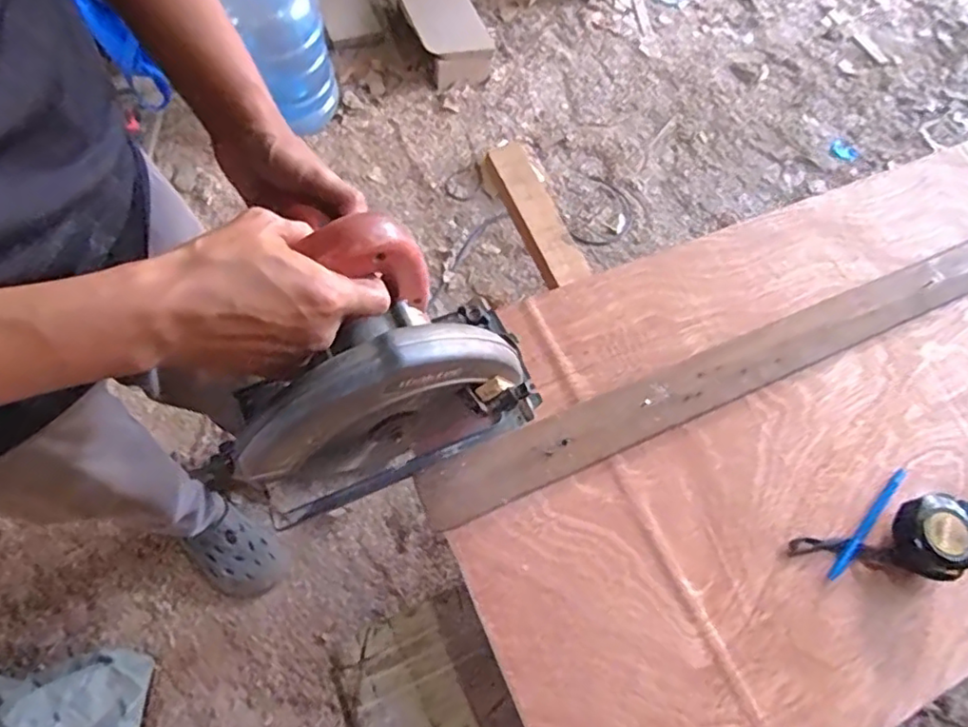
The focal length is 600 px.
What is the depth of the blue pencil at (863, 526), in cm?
53.2
